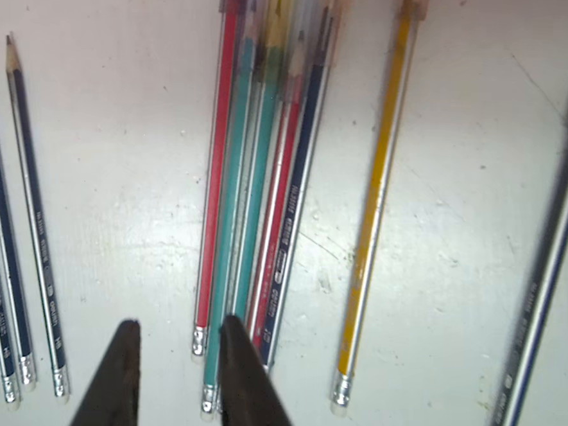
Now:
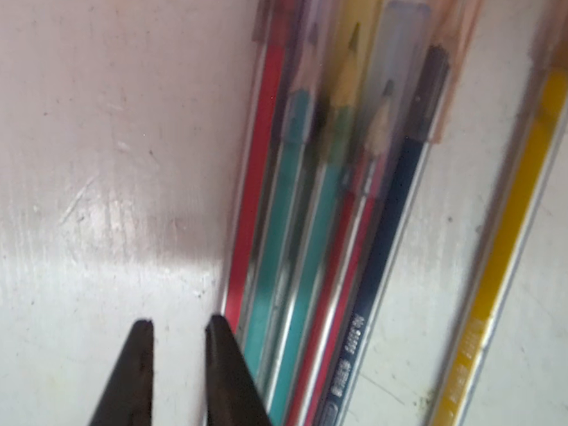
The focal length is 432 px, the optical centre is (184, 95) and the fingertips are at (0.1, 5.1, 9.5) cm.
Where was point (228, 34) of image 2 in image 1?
[206, 10]
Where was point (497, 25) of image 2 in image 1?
out of view
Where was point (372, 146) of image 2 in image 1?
[292, 70]
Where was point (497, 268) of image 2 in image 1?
[382, 156]
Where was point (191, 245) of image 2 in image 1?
[190, 146]
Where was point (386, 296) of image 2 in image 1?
[313, 173]
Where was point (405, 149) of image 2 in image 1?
[313, 72]
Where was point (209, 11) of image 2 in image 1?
out of view
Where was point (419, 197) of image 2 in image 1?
[328, 105]
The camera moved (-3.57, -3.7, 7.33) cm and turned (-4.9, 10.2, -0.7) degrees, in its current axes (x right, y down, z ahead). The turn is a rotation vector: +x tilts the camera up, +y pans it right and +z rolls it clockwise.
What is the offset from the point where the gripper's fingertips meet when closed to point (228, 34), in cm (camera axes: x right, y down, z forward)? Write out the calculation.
Same point in image 1: (206, 10)
Lens distortion: small
Corrected for the turn = (206, 10) rotated by (4.9, -10.2, 0.7) degrees = (130, -30)
Disparity in x = 130 − 228 = -98 px
Pixels from centre = 130 − 184 = -54 px
Depth = (focal length × move right − pixels from centre × move ahead) ÷ disparity = (432 × (-3.57) − (-54) × 7.33) ÷ (-98) = (-1542.24 − (-395.82)) ÷ (-98) = -1146.42 ÷ (-98) = 11.7 cm
Right of the camera = (x − centre x) × depth ÷ focal length = (228 − 184) × 11.7 ÷ 432 = 1.2 cm
Down from the camera = (y − centre y) × depth ÷ focal length = (34 − 95) × 11.7 ÷ 432 = -1.7 cm
Offset = (right, down, depth) − fingertips = (1.2, -1.7, 11.7) − (0.1, 5.1, 9.5) = (1.1, -6.8, 2.2) cm
Between the fingers? no
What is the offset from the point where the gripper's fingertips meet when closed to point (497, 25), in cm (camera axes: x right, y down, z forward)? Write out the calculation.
Same point in image 1: out of view, so can't triangulate
Depth by eye ≈ 11.0 cm
Right of the camera = (x − centre x) × depth ÷ focal length = (497 − 184) × 11.0 ÷ 432 = 8.0 cm
Down from the camera = (y − centre y) × depth ÷ focal length = (25 − 95) × 11.0 ÷ 432 = -1.8 cm
Offset = (right, down, depth) − fingertips = (8.0, -1.8, 11.0) − (0.1, 5.1, 9.5) = (7.9, -6.9, 1.5) cm
Between the fingers? no
